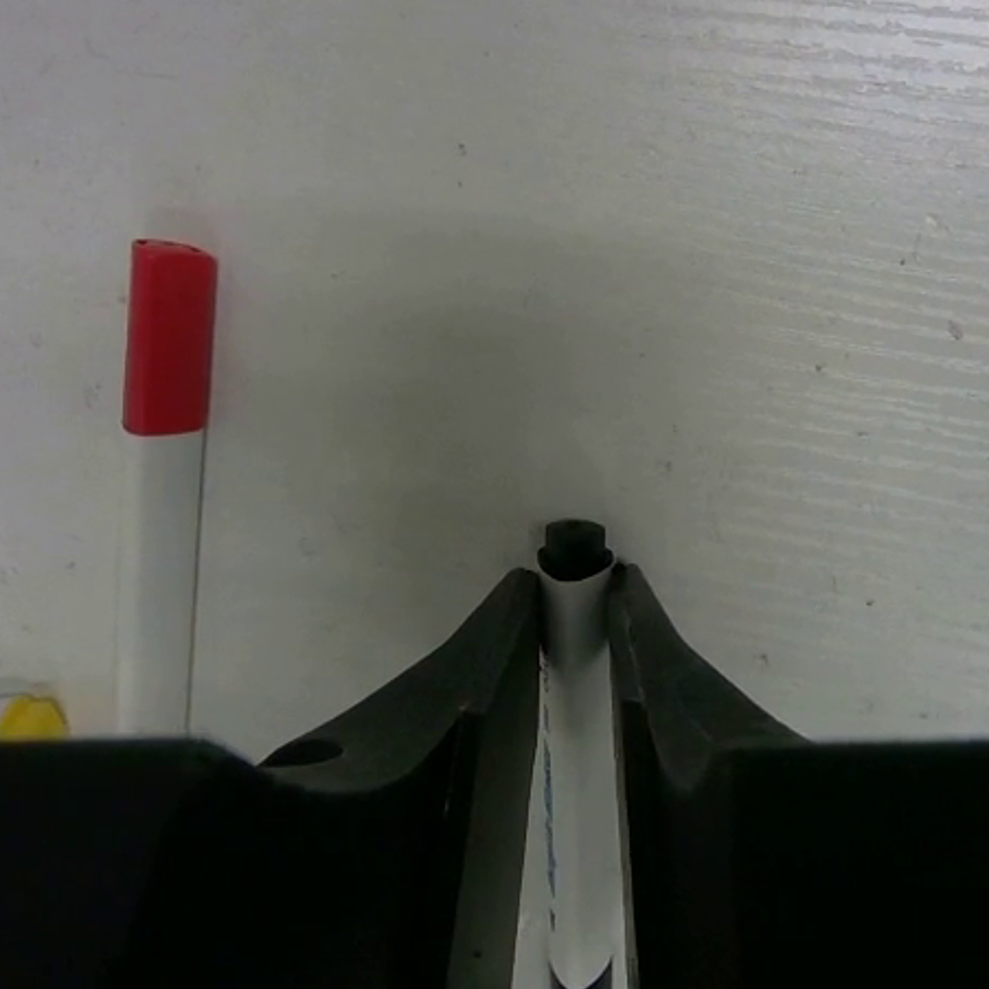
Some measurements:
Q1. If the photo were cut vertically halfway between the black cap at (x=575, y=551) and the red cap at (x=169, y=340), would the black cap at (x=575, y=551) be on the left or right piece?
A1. Right.

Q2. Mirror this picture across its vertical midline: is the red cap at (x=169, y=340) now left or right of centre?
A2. Right.

